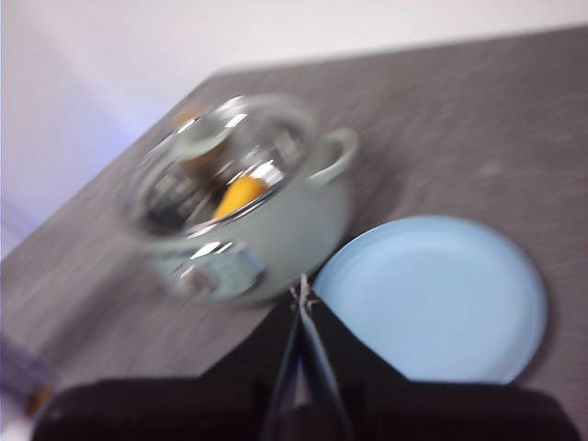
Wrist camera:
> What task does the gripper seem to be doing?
It seems to be working around a pot and a plate on a table, perhaps to move food or a lid between them.
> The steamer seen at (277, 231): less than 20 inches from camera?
Yep.
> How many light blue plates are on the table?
One
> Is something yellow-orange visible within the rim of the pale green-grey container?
Yes, it is
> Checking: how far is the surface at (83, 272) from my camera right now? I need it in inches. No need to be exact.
Around 25 inches.
